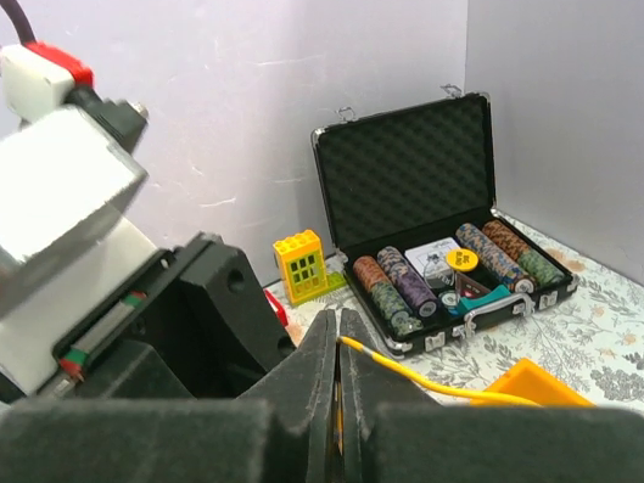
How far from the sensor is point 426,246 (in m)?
0.791

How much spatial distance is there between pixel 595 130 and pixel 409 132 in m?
0.266

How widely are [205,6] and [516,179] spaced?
22.37 inches

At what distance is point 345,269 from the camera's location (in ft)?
2.526

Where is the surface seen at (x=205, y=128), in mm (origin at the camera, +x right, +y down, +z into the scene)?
(-168, -163, 703)

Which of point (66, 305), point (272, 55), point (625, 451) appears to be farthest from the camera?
point (272, 55)

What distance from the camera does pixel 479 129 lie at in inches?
30.76

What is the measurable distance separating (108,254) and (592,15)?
2.252 feet

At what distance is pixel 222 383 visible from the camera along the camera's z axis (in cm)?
17.4

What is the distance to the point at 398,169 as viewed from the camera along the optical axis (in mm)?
768

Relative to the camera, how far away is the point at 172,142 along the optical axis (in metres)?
0.689

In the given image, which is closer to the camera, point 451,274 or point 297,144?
point 451,274

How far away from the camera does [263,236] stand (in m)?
0.834

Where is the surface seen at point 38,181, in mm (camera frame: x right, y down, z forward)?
(-60, -13, 104)

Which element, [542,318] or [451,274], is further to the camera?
[451,274]

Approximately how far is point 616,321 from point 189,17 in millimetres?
706

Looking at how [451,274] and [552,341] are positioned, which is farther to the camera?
[451,274]

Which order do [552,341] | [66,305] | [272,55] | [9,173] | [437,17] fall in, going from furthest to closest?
[437,17]
[272,55]
[552,341]
[66,305]
[9,173]

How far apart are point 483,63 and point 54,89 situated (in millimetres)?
801

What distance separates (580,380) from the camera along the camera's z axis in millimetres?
572

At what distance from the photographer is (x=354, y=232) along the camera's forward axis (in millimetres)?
786

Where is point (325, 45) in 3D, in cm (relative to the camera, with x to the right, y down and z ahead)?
(0.6, -29.2, 72.4)

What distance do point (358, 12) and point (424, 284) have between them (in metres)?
0.415
